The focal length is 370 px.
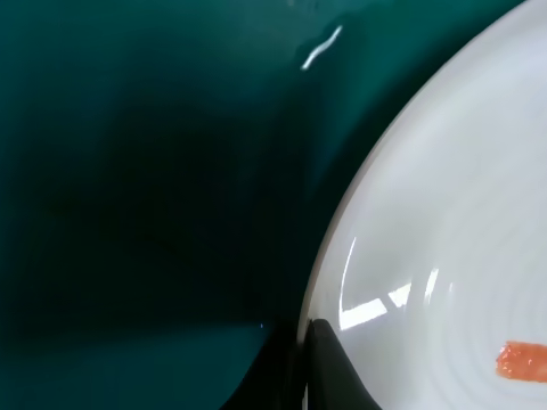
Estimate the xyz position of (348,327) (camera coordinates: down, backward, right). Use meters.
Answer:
(0.036, -0.106, 0.022)

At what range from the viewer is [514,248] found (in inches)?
4.33

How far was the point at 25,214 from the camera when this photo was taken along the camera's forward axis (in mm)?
90

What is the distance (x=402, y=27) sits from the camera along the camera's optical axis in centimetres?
9.0

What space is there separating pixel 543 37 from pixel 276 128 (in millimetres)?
77

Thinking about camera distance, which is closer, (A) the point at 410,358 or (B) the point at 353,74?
(B) the point at 353,74

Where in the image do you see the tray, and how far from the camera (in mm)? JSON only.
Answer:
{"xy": [107, 171], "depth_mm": 89}

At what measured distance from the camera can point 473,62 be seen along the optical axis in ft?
0.310

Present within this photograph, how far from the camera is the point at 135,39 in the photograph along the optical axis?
0.084m

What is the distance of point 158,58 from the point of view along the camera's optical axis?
85mm

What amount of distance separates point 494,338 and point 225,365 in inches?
3.47

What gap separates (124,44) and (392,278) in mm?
91

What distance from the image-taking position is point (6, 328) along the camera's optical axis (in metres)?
0.098

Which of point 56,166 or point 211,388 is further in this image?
point 211,388

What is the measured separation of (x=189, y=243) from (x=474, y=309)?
0.297 feet

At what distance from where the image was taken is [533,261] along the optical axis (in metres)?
0.112

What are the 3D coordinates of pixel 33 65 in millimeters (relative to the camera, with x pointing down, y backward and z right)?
(-30, -83, -51)
